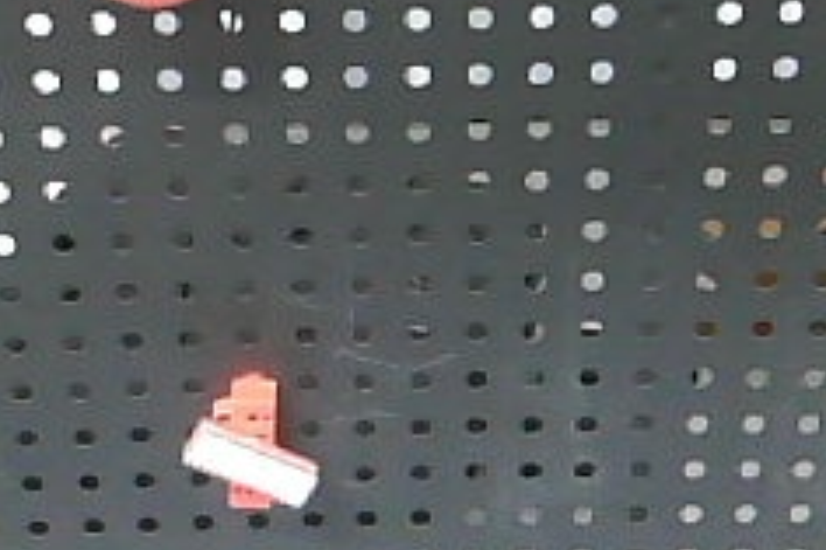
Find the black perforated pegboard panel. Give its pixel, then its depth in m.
(92, 96), 0.439 m
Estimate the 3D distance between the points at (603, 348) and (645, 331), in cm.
1.3
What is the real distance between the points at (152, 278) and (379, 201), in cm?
6.5
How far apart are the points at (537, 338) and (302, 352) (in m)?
0.065
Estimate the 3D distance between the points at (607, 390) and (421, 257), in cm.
6.7
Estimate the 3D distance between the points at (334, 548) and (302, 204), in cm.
11.4
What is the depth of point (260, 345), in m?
0.476
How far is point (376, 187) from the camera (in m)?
0.456
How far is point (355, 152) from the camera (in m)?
0.451
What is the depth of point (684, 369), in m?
0.481
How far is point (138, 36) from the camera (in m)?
0.433
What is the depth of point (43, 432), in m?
0.483
